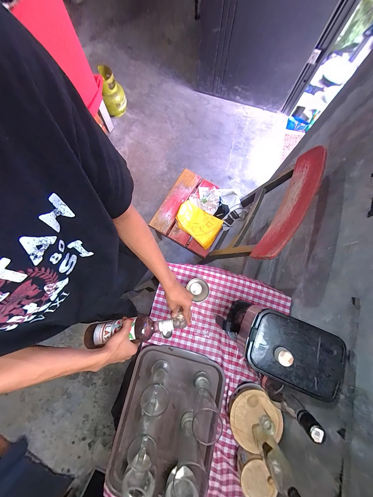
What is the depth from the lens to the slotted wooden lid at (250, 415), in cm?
50.9
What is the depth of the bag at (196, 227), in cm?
93.2
